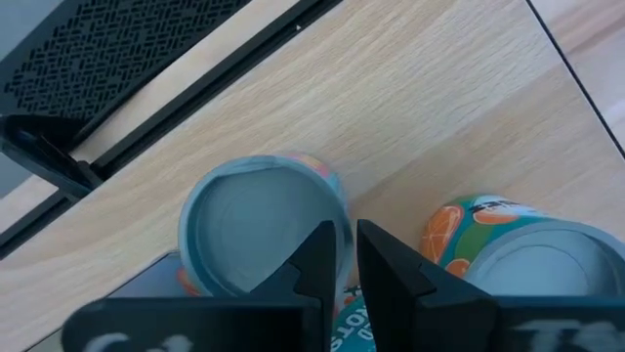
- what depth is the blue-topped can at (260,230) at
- around 11.0cm
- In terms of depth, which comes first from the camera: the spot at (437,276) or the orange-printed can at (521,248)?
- the spot at (437,276)
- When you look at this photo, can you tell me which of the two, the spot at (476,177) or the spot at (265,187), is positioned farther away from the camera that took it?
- the spot at (476,177)
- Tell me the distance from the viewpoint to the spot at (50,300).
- around 19.2cm
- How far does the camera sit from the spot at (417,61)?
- around 15.8cm
